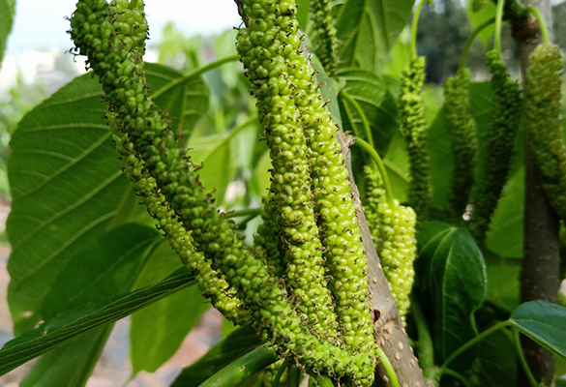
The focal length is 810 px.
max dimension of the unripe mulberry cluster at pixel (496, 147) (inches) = 2.8
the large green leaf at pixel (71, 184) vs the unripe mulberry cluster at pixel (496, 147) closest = unripe mulberry cluster
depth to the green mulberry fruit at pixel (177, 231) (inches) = 9.1
